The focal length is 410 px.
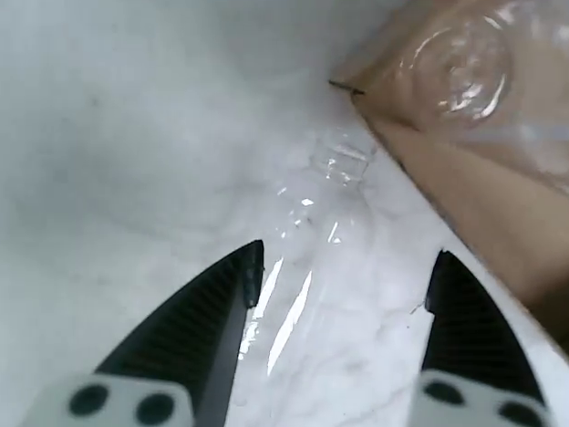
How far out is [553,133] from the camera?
160 millimetres

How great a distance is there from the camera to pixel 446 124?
16.0 centimetres

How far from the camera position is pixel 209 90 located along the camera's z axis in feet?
0.545

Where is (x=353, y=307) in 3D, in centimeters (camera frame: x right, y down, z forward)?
(3.1, 4.3, 18.8)

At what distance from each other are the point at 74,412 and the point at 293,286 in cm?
12.1

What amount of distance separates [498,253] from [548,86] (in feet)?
0.228

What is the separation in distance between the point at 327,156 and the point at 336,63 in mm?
37

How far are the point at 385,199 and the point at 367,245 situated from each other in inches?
0.85

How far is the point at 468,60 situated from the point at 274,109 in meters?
0.075

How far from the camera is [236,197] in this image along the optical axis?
0.575 feet

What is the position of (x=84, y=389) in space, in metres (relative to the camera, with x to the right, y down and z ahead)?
(-0.036, 0.031, 0.075)

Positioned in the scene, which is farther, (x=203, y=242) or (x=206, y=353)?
(x=203, y=242)

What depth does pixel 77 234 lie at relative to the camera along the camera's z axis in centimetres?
17.8

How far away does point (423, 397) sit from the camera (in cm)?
7.5

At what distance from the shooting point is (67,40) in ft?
0.526

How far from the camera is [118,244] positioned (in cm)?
17.9

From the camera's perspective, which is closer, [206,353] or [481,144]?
[206,353]

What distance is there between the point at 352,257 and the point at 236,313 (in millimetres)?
80

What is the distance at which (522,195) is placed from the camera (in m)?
0.171

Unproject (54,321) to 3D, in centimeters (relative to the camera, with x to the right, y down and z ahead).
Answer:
(-10.3, 4.8, 18.7)

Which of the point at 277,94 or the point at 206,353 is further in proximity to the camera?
the point at 277,94
